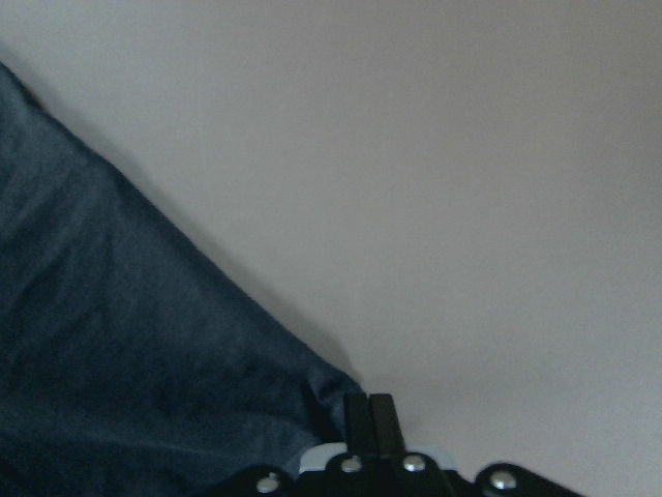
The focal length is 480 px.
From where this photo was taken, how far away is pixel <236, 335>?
0.194 m
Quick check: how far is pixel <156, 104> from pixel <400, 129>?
0.105 m
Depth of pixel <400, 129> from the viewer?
0.196 m
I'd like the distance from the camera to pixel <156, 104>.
0.206 m
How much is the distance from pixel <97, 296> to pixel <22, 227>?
0.044 m
